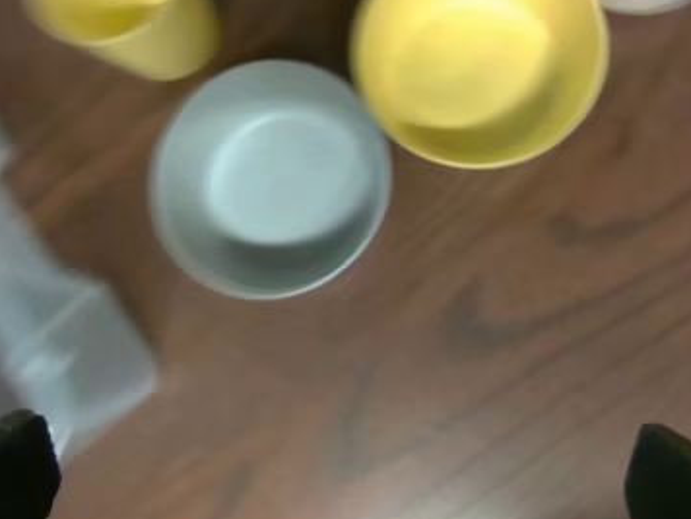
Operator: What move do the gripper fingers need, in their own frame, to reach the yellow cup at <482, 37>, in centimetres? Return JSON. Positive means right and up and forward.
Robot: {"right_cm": 8.1, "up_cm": 3.0, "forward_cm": 29.2}
